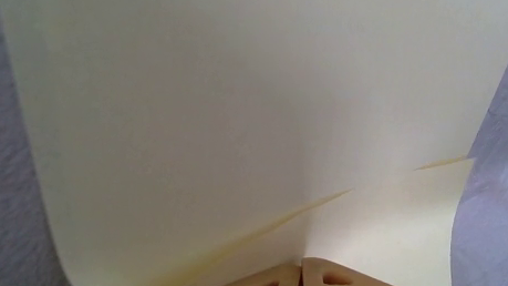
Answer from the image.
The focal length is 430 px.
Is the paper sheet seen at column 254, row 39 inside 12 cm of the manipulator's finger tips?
yes

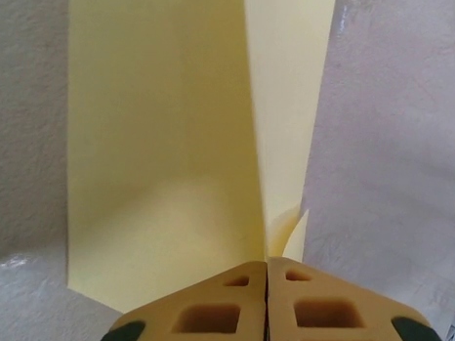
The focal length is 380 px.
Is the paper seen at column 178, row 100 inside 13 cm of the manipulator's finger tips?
yes

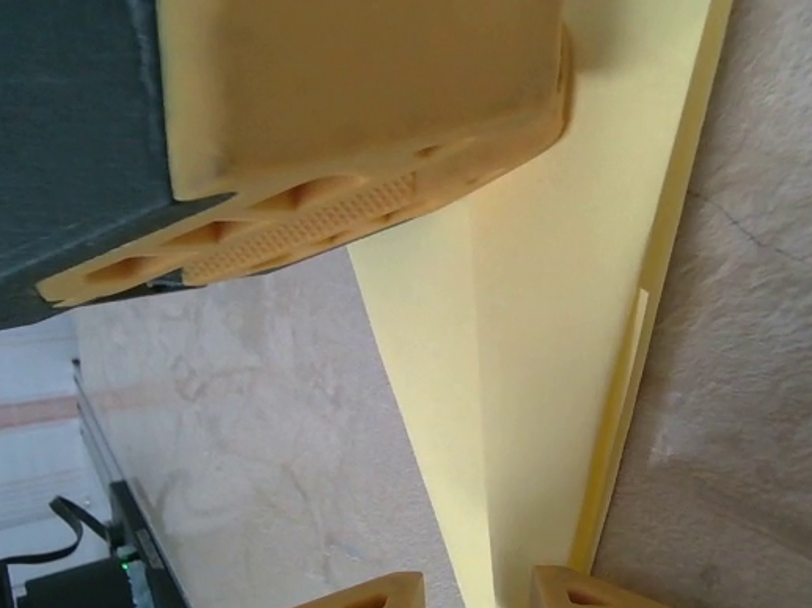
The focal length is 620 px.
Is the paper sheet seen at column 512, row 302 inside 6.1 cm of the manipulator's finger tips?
yes

